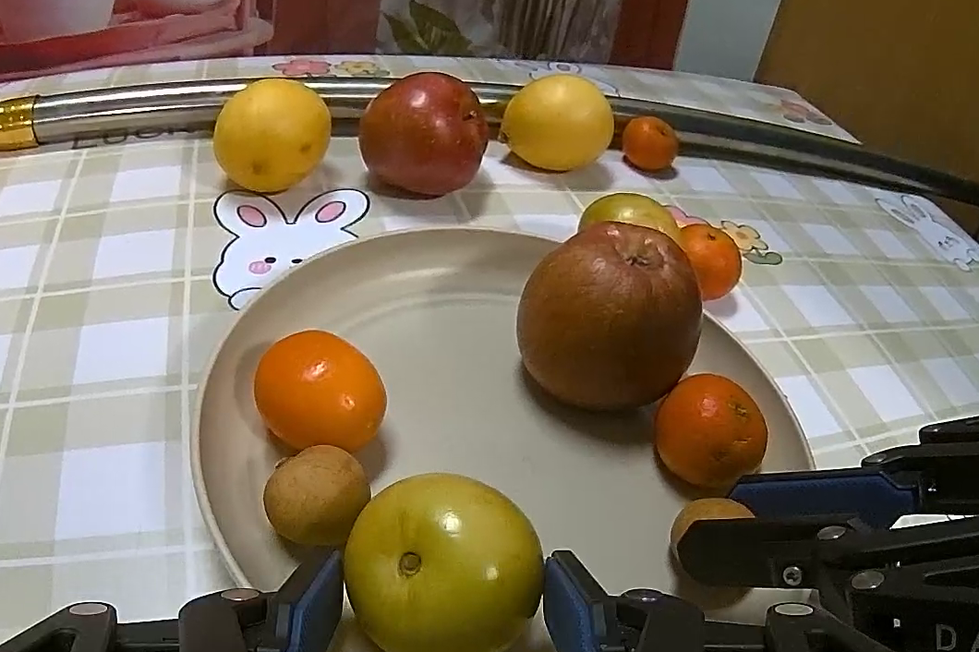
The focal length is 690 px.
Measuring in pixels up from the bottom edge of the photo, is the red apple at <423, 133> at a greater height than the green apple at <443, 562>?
yes
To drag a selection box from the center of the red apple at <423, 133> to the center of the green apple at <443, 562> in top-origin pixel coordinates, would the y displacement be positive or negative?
positive
